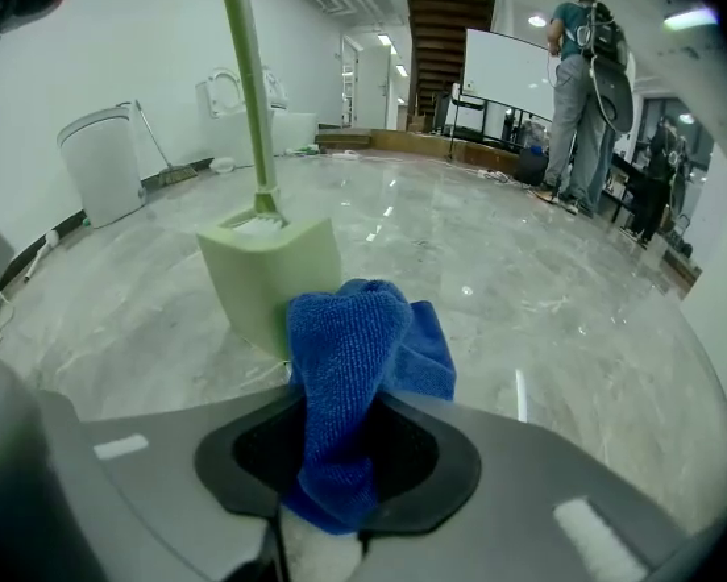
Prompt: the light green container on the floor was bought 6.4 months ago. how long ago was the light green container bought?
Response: it was bought 6.4 months ago.

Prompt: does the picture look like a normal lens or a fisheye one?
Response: fisheye, with curved edges

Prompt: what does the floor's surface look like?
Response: it's shiny and pale grey with a marbled look.

Prompt: From this vantage point, how far off is the cloth near x=357, y=353? No need to be exact.
Response: 85 millimetres

Prompt: Camera-to-holder near x=265, y=274 range? No need to be exact.
Response: 106 millimetres

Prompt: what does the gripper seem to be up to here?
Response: it's holding a blue cloth, probably to wipe or clean something.

Prompt: Pick the farther one: pixel x=485, y=320 or pixel x=374, y=116.
Response: pixel x=374, y=116

